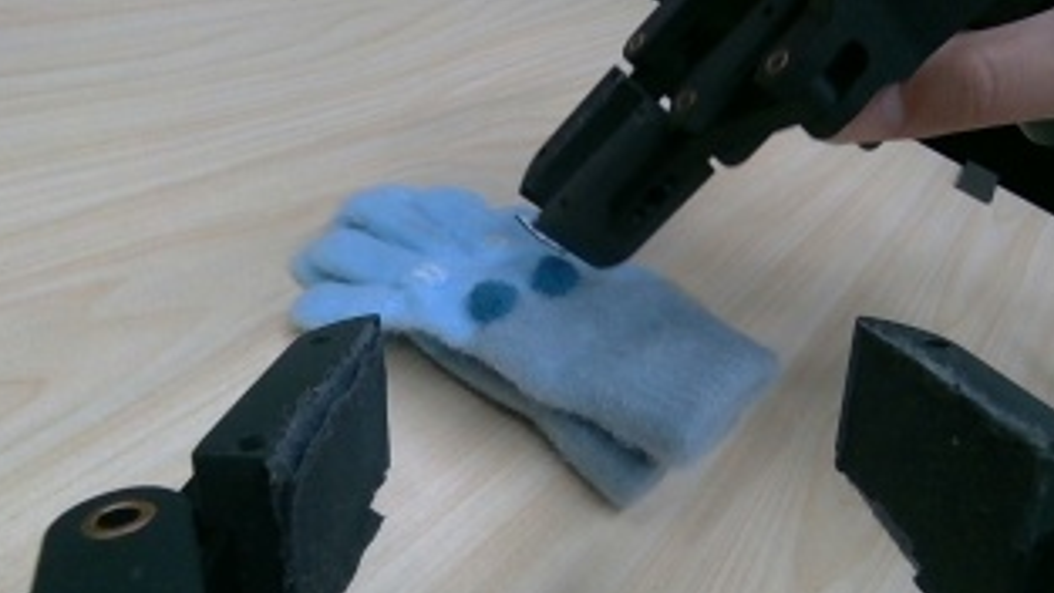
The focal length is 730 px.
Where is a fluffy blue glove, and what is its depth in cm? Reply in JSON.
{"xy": [590, 345], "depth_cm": 19.7}
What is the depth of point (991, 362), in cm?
29.1
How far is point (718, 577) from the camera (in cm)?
18.2
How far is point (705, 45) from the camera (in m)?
0.183
